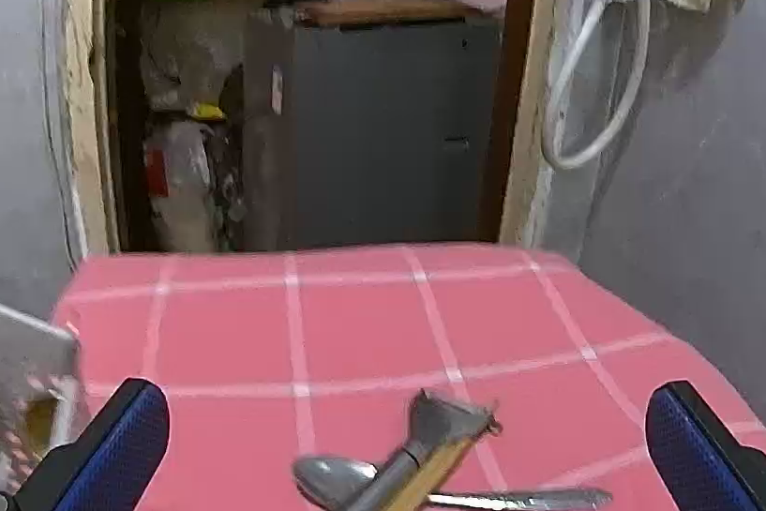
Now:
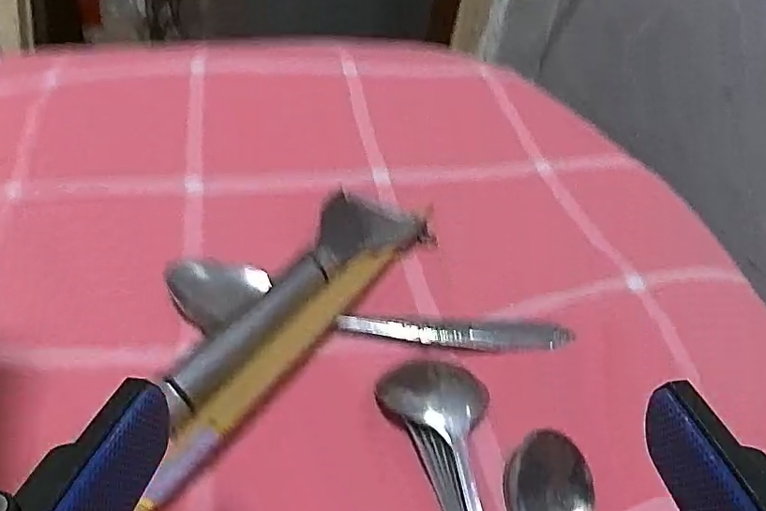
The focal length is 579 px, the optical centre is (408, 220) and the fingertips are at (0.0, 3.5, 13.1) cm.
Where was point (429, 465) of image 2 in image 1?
out of view
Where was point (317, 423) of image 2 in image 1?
out of view
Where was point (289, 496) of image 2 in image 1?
out of view
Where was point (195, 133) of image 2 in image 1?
[297, 342]
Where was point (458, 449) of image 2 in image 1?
out of view
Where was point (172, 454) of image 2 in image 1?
out of view
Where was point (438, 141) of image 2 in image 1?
[499, 339]
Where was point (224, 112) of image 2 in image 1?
[319, 321]
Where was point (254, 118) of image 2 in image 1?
[345, 326]
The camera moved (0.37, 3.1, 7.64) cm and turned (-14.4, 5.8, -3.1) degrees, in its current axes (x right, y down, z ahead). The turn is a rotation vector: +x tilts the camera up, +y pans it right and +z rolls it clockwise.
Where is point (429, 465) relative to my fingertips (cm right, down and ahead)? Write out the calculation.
Same point in image 1: out of view, so can't triangulate
Depth ≈ 19.0 cm
Right of the camera ≈ 0.7 cm
Down from the camera ≈ 8.6 cm
From the fingertips = (right, down, depth) - fingertips = (0.7, 8.6, 19.0) - (0.0, 3.5, 13.1) = (0.7, 5.1, 5.9) cm
Would closing now pinch that exact spot? no
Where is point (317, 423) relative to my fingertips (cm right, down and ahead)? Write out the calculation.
Same point in image 1: out of view, so can't triangulate
Depth ≈ 20.2 cm
Right of the camera ≈ -3.4 cm
Down from the camera ≈ 7.5 cm
From the fingertips = (right, down, depth) - fingertips = (-3.4, 7.5, 20.2) - (0.0, 3.5, 13.1) = (-3.4, 4.0, 7.1) cm
Would closing now pinch that exact spot? no
